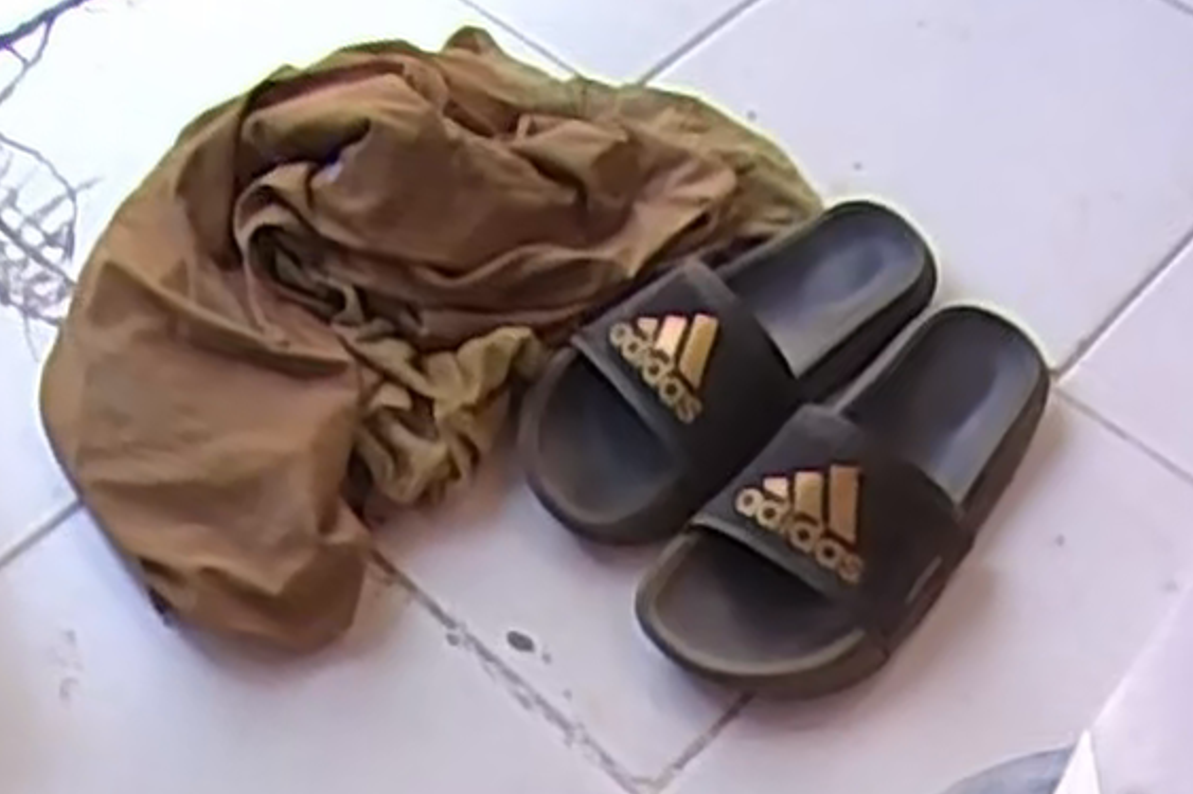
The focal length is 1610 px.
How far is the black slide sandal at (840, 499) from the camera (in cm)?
79.0
